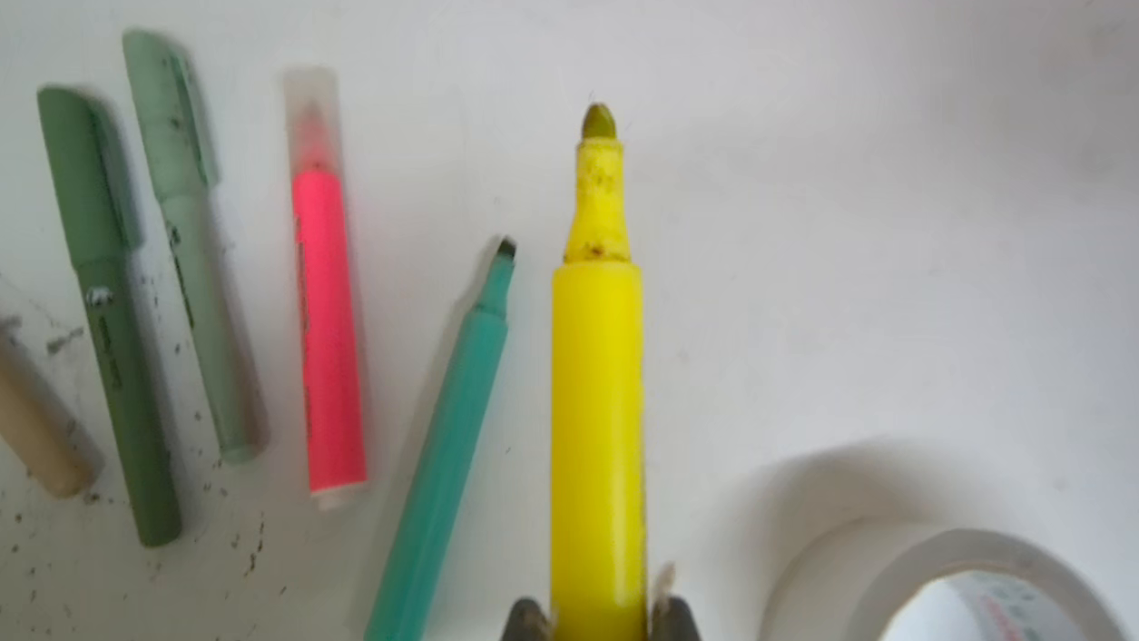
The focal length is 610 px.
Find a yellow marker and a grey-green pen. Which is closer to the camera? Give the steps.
Yellow marker: at (599, 300), depth ≈ 9.3 cm
Grey-green pen: at (163, 93), depth ≈ 19.5 cm
Comparison: 9.3 < 19.5
Answer: yellow marker
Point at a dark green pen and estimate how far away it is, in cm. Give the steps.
Location: (73, 126)
Edges: (69, 89), (165, 543)
Apparent span = √((165 − 69)² + (543 − 89)²) = 464 px
True span ≈ 13.4 cm
Distance from the camera = focal length × true span / apparent span = 610 × 13.4 / 464 = 17.6 cm
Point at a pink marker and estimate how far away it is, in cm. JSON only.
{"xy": [321, 229], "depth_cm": 19.1}
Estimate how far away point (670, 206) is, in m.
0.224
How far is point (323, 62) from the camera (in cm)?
21.8
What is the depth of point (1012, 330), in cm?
23.2
